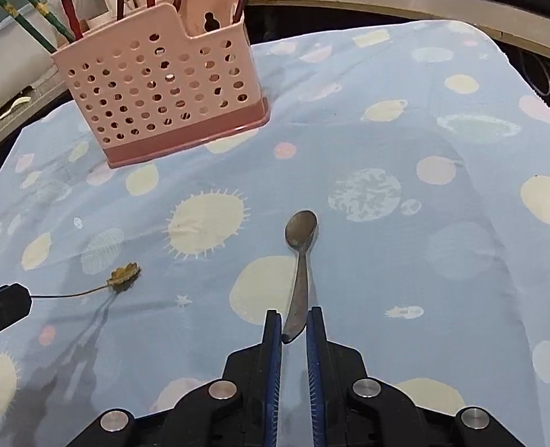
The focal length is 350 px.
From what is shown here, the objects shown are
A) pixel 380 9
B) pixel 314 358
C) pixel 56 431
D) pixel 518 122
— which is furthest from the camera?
pixel 380 9

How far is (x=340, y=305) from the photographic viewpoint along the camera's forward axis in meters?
0.193

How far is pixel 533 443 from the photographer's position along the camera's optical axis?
0.106 m

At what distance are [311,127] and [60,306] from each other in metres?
0.268

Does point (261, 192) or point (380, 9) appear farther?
point (380, 9)

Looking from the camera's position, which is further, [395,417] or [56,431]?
[56,431]

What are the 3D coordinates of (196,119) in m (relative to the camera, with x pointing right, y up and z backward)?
(-0.076, 0.100, -0.323)

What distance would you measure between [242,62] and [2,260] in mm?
336

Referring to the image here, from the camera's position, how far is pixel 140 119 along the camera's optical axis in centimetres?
31.8

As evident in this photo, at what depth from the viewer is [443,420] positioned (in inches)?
2.66

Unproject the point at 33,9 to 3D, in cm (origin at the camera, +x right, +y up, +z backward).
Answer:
(-48.8, 42.7, -47.6)

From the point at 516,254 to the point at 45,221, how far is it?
1.411ft

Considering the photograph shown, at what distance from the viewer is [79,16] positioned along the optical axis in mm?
756

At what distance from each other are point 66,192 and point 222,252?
0.783 ft

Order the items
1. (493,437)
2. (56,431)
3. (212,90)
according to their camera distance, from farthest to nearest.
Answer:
(212,90) → (56,431) → (493,437)

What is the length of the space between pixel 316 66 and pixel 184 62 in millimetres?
171

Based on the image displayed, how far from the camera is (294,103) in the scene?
13.47 inches

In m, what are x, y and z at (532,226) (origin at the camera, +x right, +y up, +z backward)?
(0.165, 0.000, -0.182)

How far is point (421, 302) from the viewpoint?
0.177 m

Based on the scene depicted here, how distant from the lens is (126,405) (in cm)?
18.0

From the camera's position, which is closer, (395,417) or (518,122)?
(395,417)

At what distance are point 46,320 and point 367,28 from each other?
1.721 ft

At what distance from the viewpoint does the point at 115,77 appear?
0.282 meters
